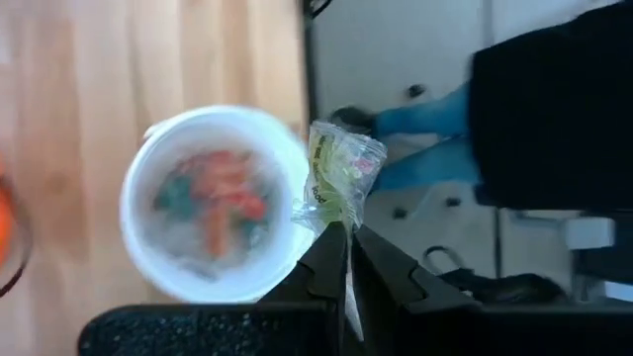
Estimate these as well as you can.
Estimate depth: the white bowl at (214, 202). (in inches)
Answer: 11.5
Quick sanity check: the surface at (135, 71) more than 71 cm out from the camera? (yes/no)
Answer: no
